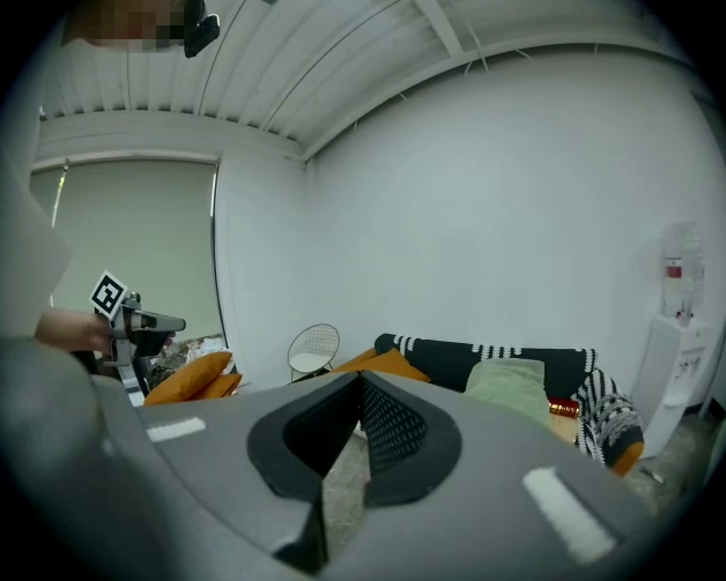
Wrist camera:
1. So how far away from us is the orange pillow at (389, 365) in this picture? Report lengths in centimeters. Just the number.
134.0
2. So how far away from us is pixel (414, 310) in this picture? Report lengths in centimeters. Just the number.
146.1
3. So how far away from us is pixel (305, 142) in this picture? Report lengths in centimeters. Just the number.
174.8
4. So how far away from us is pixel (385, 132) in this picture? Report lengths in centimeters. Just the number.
133.9
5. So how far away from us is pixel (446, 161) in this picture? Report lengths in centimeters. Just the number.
109.2
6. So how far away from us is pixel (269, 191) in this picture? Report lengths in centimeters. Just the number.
169.3
